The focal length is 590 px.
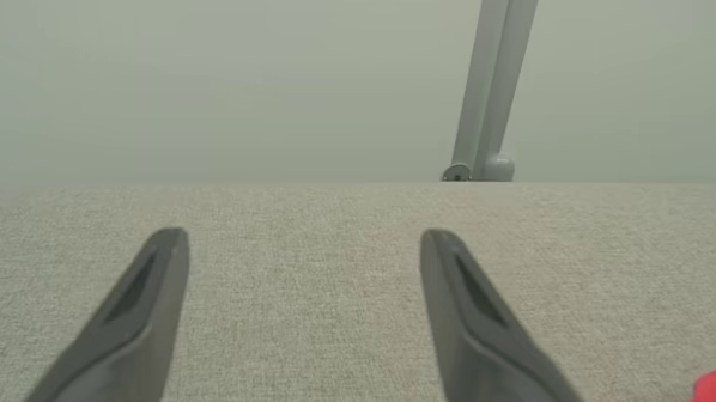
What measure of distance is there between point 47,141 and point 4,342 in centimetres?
46.6

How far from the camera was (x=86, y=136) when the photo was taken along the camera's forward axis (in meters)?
0.650

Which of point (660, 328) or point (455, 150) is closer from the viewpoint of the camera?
point (660, 328)

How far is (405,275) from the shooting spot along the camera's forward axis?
1.031 ft

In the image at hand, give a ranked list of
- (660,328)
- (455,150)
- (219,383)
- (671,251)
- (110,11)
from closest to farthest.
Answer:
1. (219,383)
2. (660,328)
3. (671,251)
4. (110,11)
5. (455,150)

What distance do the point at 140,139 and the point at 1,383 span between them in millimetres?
475

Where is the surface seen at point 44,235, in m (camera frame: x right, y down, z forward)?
(-0.183, 0.020, 0.322)

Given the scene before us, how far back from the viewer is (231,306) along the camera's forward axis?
27.7 cm

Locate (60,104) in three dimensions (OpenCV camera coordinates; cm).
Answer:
(-33.4, -10.9, 62.5)

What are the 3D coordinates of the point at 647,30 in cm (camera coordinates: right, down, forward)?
(33.1, -19.7, 71.9)

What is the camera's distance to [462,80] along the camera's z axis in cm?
69.8

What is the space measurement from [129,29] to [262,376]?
1.593 ft

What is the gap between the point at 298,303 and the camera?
11.23 inches

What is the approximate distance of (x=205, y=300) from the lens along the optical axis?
278mm

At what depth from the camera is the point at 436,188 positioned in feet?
1.418

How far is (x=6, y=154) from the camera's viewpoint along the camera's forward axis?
0.642 m

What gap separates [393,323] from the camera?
0.912 ft

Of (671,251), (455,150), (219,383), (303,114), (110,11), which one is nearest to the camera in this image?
(219,383)

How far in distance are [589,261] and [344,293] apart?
14.5 centimetres

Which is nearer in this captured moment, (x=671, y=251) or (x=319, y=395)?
(x=319, y=395)

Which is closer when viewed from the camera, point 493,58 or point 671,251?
point 671,251

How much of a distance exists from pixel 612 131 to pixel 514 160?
125 millimetres

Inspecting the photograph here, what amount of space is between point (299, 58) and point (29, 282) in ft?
1.417
